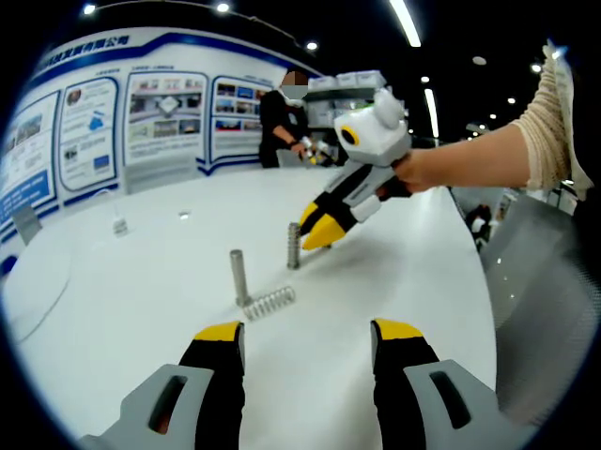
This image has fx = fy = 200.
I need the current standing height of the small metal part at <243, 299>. About 5.8 centimetres
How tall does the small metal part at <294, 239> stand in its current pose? About 5.6 centimetres
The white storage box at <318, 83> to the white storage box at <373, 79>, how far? About 83.9 centimetres
